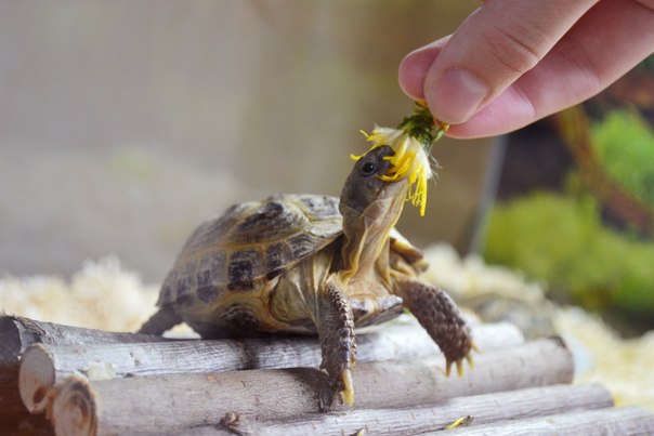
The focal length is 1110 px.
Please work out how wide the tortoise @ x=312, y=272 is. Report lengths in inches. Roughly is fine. Approximately 3 inches.
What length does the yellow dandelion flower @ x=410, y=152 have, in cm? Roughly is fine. Approximately 3 centimetres.
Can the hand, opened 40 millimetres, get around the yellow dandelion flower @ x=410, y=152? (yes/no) Yes.
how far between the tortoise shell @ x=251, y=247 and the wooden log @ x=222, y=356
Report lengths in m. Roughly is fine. Approximately 0.04 metres.
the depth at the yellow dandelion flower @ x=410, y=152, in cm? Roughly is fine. Approximately 34 centimetres.
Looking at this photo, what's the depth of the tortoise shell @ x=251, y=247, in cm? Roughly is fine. Approximately 37 centimetres.
